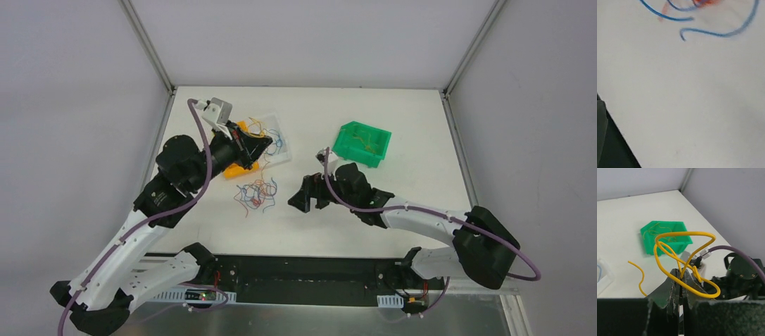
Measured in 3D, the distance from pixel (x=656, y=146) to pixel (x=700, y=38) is 0.114 m.
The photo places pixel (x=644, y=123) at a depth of 0.333 m.
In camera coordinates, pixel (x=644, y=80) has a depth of 0.341 m.
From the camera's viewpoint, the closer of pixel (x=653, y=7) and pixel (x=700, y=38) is pixel (x=700, y=38).
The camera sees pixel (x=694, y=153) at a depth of 0.291 m.
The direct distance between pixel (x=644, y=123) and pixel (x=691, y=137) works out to 0.061 m.
